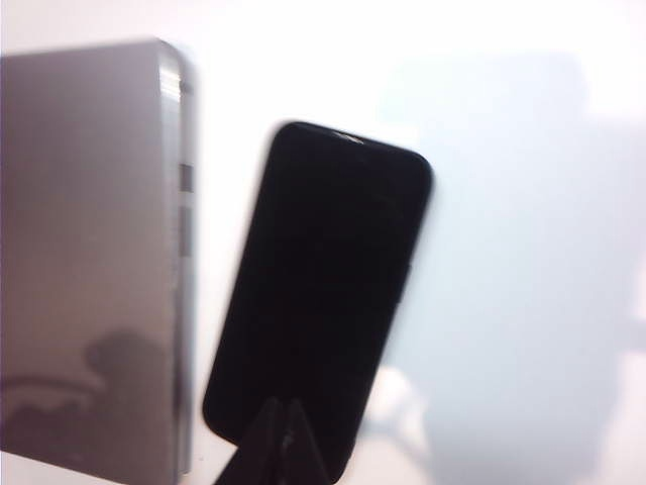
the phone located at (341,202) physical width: 8.0 cm
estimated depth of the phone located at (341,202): 21.3 cm
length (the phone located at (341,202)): 13.1 cm
